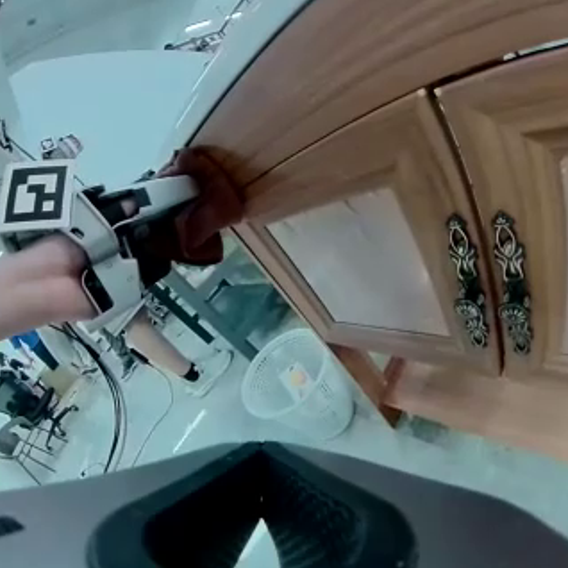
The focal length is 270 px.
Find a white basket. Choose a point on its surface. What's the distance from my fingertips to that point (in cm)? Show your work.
Where the fingertips would meet: pixel (250, 443), depth ≈ 10.7 cm
White basket: pixel (318, 406), depth ≈ 66.0 cm
Ahead = object depth - fingertip depth = 66.0 - 10.7 = 55.3 cm
Right of the fingertips ≈ 13.9 cm
Down from the fingertips ≈ 17.6 cm
Distance = √(ahead² + right² + down²) = √(55.3² + 13.9² + 17.6²) = 59.7 cm
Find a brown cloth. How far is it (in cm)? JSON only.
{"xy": [188, 236], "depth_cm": 26.5}
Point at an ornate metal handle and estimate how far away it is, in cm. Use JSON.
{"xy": [470, 304], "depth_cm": 19.0}
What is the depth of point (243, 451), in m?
0.095
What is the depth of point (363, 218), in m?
0.210
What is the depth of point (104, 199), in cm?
20.9
